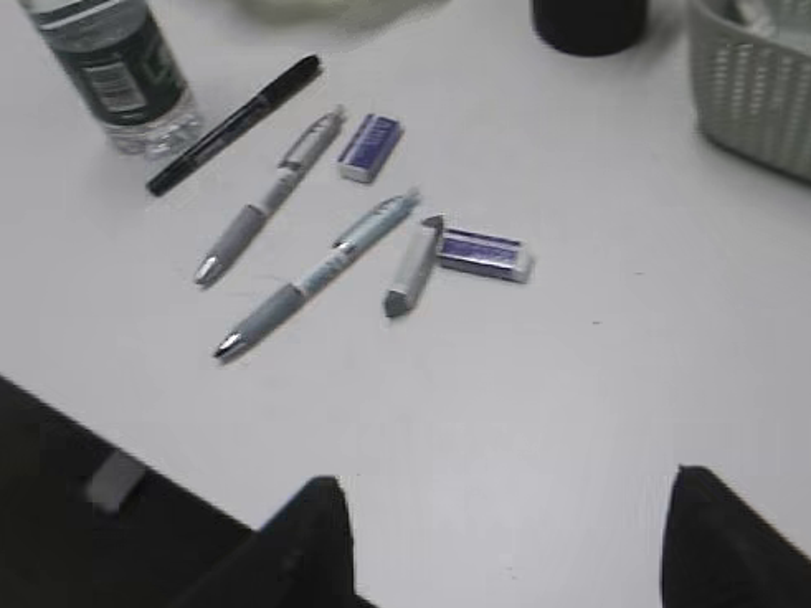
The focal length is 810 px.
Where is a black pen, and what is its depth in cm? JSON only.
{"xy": [301, 75], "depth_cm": 51.1}
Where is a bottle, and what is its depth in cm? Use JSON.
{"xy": [109, 45], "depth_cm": 42.5}
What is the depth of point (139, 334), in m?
0.427
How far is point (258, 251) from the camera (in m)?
0.450
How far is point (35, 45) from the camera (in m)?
0.542
